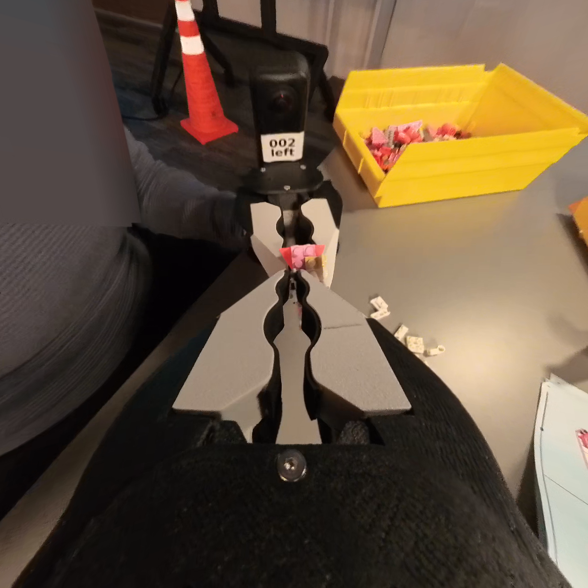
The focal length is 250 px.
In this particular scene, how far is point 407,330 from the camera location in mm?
278

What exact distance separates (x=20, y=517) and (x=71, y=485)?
0.111ft

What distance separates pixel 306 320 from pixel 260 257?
9.1 centimetres

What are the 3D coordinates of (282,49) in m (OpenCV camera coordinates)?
(-0.063, -1.345, 1.356)

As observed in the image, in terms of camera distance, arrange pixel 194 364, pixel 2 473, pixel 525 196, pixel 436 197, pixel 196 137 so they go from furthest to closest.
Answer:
pixel 196 137 → pixel 525 196 → pixel 436 197 → pixel 2 473 → pixel 194 364

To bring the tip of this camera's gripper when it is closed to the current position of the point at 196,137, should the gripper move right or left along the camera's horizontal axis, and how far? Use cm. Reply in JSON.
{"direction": "left", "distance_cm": 64.3}

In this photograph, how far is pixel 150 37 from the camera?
2.572 metres

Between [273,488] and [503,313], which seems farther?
[503,313]

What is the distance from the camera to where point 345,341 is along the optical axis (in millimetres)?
85

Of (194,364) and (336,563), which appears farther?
(194,364)

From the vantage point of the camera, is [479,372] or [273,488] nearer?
[273,488]

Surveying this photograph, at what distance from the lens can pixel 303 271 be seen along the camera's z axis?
0.130m

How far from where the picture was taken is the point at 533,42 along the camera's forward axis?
1.780m

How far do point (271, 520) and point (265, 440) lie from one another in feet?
0.652

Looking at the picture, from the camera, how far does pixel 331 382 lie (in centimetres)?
7.1

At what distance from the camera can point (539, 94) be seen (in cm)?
37.5

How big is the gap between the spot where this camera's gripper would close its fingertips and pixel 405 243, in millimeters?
256

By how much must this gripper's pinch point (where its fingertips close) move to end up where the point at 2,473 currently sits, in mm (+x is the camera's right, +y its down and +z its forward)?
(-293, 194, 95)

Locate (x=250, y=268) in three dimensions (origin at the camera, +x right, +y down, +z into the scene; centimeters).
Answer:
(-5.5, -3.2, 31.4)

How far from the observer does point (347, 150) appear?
0.411m

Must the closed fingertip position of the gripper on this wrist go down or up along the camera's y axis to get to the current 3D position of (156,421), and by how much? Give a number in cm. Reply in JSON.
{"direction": "down", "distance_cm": 4.5}

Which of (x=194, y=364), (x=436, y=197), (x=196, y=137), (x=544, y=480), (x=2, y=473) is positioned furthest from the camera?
(x=196, y=137)

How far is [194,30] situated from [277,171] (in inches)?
68.30

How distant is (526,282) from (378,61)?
2840 mm

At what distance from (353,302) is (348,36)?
9.243 ft

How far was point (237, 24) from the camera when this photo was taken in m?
1.398

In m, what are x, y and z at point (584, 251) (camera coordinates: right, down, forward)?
(0.413, -0.060, 0.351)
